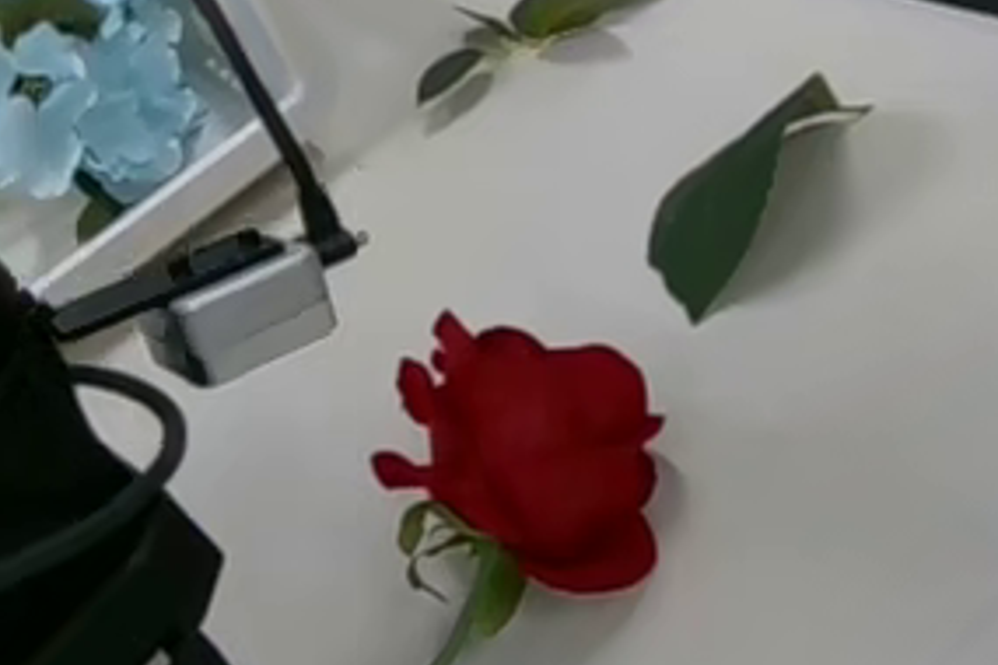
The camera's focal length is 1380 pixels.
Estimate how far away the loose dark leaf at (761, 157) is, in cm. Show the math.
Physical span ≈ 9.3 cm
Endpoints: (665, 284), (822, 77)
Apparent span = √((822 - 665)² + (284 - 77)²) = 260 px
Depth = focal length × physical span / apparent span = 1380 × 9.3 / 260 = 49.4 cm
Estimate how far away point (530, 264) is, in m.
0.551
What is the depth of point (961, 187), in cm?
46.7
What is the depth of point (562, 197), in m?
0.575
